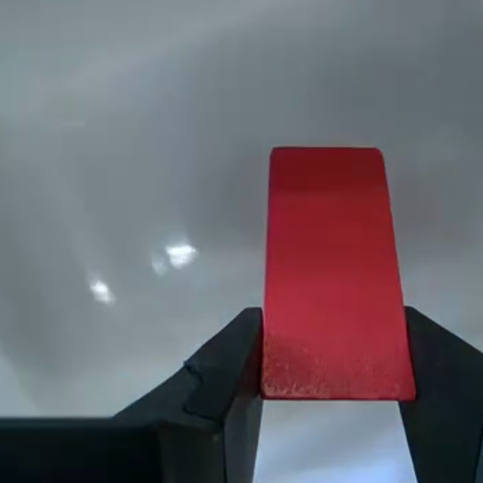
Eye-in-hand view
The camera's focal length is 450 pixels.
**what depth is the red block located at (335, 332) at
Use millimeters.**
91 millimeters

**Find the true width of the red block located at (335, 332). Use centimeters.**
2.9 centimeters

